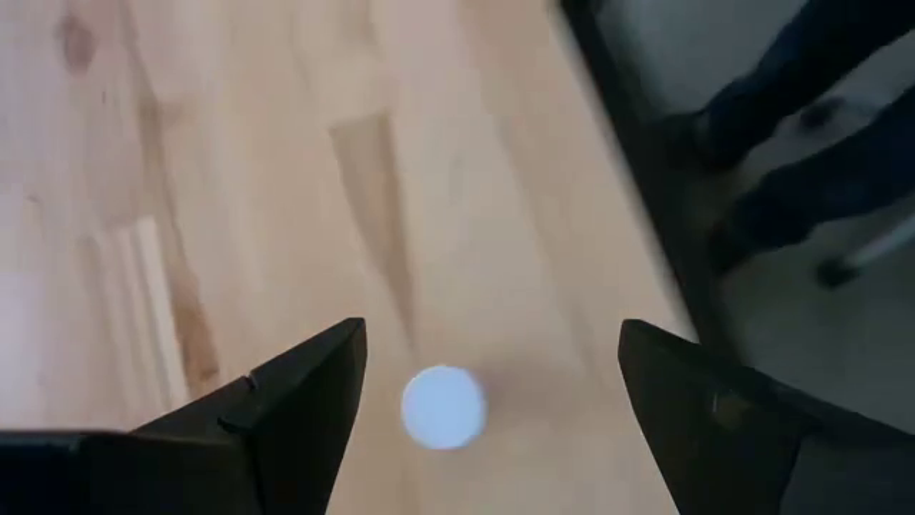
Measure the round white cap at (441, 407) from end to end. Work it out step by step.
Real span: about 2.9 cm
Opposite edges: (401, 407), (488, 407)
Span in the image = 488 - 401 = 87 px
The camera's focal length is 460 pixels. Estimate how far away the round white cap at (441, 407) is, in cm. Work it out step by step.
Distance = focal length * real span / span in the image = 460 * 2.9 / 87 = 15.3 cm
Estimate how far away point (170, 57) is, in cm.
25.4
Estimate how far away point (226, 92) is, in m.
0.25
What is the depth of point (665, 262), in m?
0.23
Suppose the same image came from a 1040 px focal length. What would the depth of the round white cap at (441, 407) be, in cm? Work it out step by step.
Distance = focal length * real span / span in the image = 1040 * 2.9 / 87 = 34.7 cm
